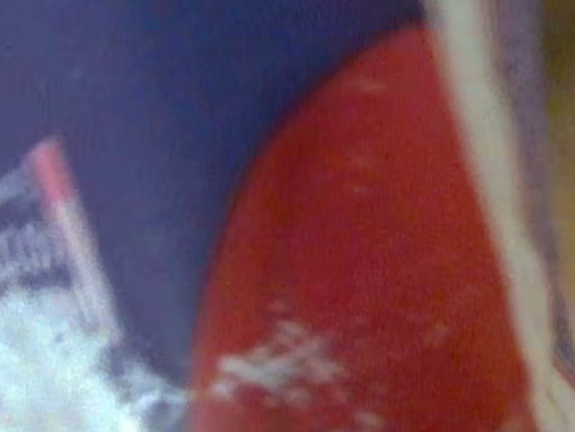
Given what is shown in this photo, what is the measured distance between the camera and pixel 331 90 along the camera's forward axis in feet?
0.219

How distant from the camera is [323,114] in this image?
6.7 centimetres

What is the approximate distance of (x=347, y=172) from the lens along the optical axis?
66 mm

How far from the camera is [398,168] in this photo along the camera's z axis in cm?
6.6

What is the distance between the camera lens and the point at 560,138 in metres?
0.149

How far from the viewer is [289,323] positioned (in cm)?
6.6

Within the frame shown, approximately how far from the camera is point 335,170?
0.218 feet
